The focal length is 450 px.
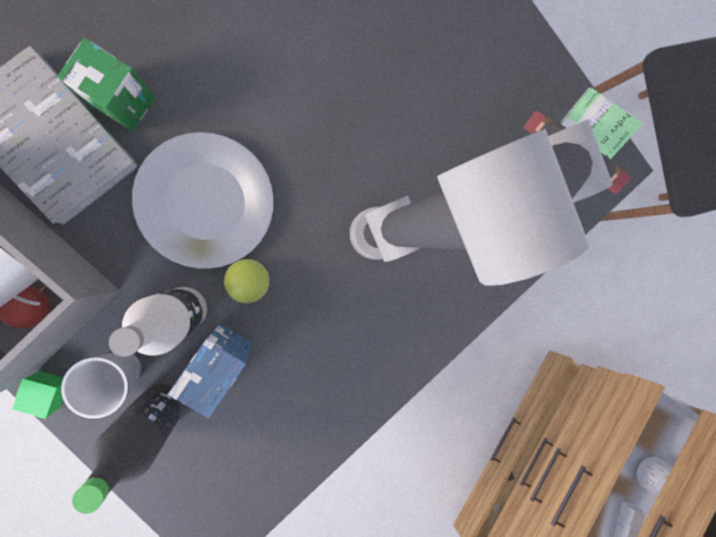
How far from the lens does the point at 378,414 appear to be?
0.84m

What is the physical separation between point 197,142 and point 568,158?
0.59m

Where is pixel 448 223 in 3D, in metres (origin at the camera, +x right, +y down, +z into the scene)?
(0.068, -0.034, 0.338)

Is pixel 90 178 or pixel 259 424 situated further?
pixel 259 424

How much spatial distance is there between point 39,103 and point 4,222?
208 mm

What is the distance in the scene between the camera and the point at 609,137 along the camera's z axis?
0.74 m

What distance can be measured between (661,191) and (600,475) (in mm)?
1120

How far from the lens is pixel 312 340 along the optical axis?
2.663 feet

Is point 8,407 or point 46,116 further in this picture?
point 8,407

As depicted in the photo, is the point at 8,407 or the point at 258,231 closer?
the point at 258,231

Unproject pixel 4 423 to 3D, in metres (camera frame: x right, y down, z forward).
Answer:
(-1.031, 0.454, 1.325)

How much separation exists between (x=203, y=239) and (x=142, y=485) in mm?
429

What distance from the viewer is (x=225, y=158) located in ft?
2.52

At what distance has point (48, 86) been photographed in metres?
0.70

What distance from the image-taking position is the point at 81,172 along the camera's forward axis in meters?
0.71

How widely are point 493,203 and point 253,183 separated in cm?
58.5

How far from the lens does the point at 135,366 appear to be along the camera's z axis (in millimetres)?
728

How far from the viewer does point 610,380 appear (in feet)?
4.16

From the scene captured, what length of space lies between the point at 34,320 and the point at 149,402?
0.21 metres

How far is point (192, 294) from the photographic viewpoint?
73.0 centimetres

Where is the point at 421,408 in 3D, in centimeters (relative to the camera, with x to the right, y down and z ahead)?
(21.8, 47.7, 154.5)
